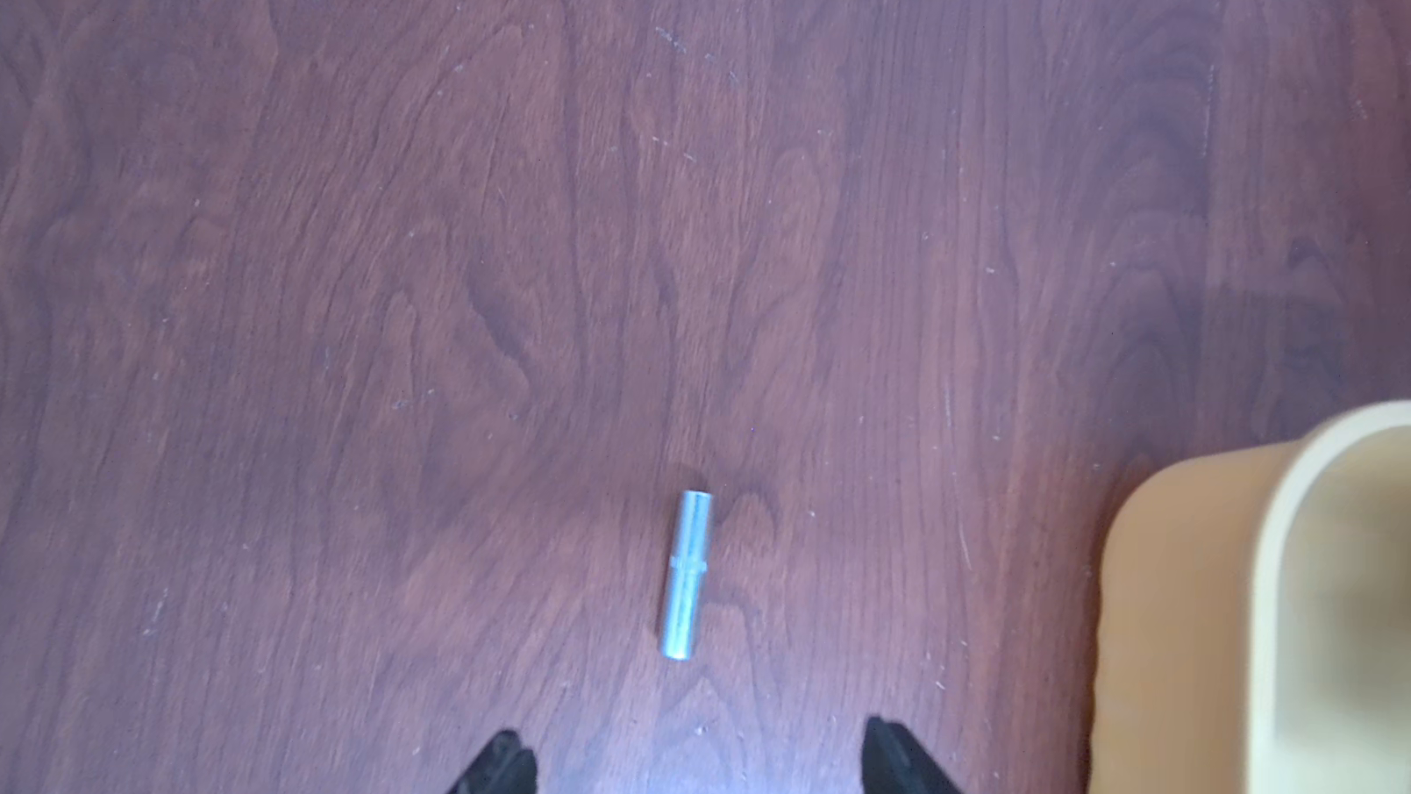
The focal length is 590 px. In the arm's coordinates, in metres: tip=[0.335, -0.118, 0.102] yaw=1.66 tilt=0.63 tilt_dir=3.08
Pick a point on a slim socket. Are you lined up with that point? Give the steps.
Slim socket: pixel (688, 576)
Going straight down, the gripper lands at: (678, 622)
Error right in the image ≈ 0.003 m
Error up in the image ≈ 0.013 m
Image right, in the arm's axes = (cos(yaw), sin(yaw)) = (cos(1.66), sin(1.66)) = (-0.089, 0.996)
Image up, in the arm's axes = (-sin(yaw), cos(yaw)) = (-0.996, -0.089)
Move = error right · image right + error up · image up = 0.003 · (-0.089, 0.996) + 0.013 · (-0.996, -0.089) = (-0.013, 0.002) m
Goal = tip + move = (0.335, -0.118) + (-0.013, 0.002) = (0.322, -0.116) m
Length of the move = √((-0.013)² + 0.002²) = 0.013 m
Lined up (within 0.02 m)? 0.013 < 0.02, so yes
